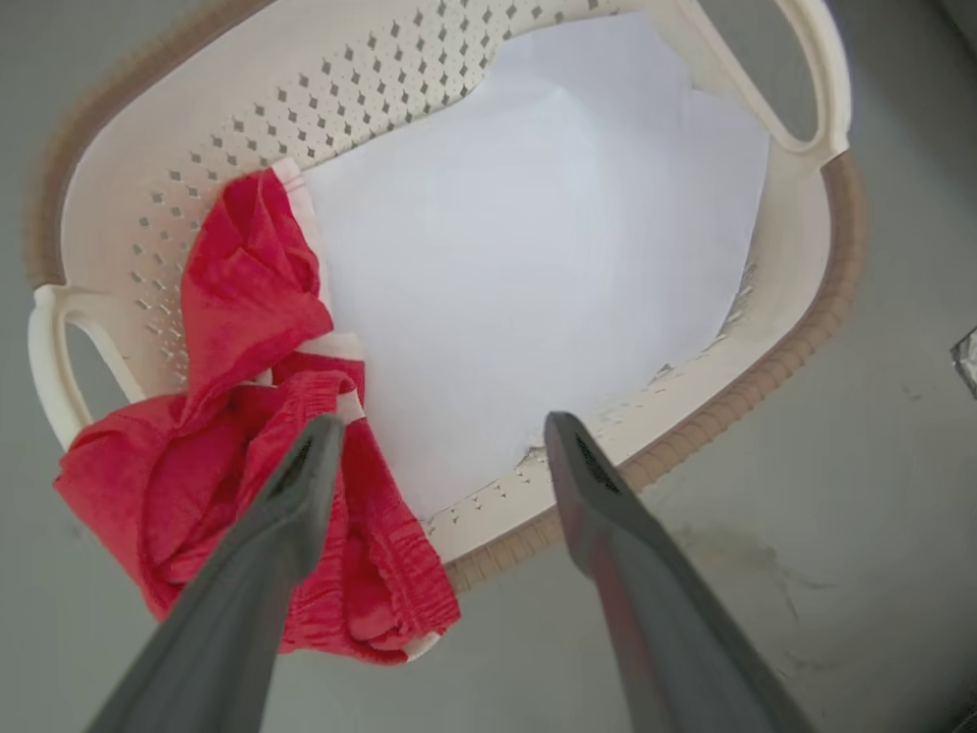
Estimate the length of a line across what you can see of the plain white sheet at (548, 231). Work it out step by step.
Physical size ≈ 21.0 cm
Endpoints: (365, 350), (742, 107)
Apparent size = √((742 - 365)² + (350 - 107)²) = 449 px
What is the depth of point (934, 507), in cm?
32.9
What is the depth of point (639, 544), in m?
0.071
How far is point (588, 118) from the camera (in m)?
0.273
